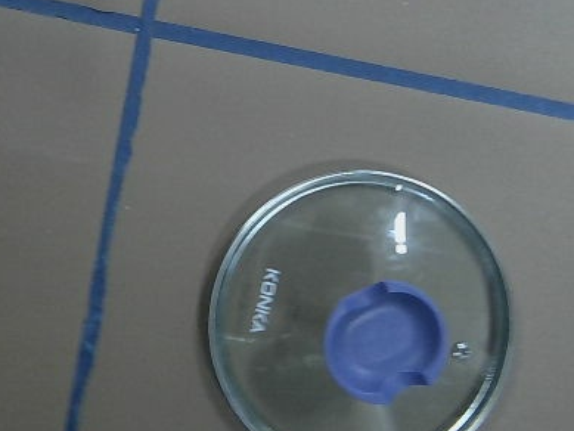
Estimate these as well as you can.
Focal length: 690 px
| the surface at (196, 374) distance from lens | 395 millimetres |
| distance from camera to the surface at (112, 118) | 383 millimetres |
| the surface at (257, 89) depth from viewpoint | 390 millimetres |
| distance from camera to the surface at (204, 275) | 393 millimetres |
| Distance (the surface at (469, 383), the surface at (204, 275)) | 167 millimetres |
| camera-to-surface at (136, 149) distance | 385 millimetres |
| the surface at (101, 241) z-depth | 385 millimetres |
